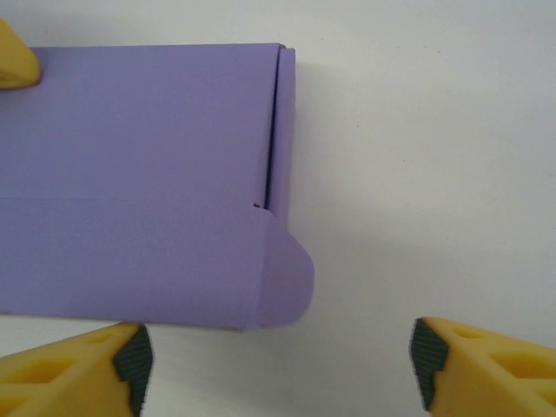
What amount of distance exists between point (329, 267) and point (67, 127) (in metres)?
0.12

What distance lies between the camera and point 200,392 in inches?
5.66

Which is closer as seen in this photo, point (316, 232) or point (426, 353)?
point (426, 353)

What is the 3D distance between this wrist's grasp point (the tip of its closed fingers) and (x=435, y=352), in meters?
0.04

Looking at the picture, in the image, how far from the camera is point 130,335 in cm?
8.4

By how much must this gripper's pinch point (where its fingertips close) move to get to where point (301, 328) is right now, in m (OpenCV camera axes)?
(0.009, 0.019, 0.059)

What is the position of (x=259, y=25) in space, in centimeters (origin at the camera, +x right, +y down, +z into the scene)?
(-1.4, -12.8, 23.7)

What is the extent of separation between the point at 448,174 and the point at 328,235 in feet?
0.24

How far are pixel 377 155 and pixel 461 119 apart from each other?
0.06m

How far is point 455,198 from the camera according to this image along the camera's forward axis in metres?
0.17

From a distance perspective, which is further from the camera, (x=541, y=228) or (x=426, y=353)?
(x=541, y=228)

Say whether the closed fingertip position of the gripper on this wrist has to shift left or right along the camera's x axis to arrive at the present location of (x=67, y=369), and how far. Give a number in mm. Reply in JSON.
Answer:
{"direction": "left", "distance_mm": 43}

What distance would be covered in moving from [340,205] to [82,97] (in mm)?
125

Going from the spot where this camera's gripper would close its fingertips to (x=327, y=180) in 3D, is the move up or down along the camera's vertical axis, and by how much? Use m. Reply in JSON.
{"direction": "up", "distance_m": 0.051}

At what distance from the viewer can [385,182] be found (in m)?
0.18

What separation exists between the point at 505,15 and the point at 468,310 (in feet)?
0.67

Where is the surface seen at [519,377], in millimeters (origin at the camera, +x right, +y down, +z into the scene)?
(52, 36, 72)

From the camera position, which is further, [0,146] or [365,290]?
[365,290]

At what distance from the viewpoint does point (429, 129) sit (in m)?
0.19

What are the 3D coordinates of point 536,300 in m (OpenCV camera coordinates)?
(0.116, 0.042, 0.151)

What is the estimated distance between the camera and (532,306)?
151mm

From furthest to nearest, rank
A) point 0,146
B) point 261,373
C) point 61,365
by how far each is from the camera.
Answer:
point 261,373 > point 0,146 > point 61,365

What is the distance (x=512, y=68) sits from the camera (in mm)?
208

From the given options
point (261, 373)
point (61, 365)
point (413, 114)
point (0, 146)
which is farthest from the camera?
point (413, 114)

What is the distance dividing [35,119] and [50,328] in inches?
3.81

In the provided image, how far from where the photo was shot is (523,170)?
0.587ft

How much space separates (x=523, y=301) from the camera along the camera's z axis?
0.497 feet
